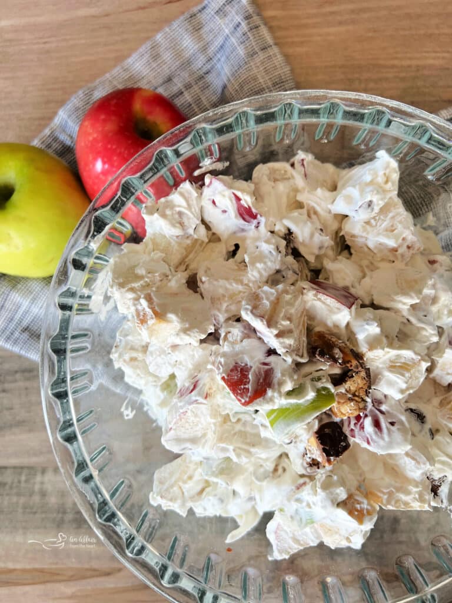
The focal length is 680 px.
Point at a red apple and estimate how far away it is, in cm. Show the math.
Pixel: (121, 137)
Edge pixels: (90, 196), (146, 90)
Apparent size = sqrt((146 - 90)^2 + (196 - 90)^2) = 120 px
Real size ≈ 6.6 cm
Distance = focal length * real size / apparent size = 680 * 6.6 / 120 = 37.4 cm
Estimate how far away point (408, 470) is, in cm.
31.8
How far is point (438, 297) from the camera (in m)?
0.315
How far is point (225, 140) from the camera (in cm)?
33.5
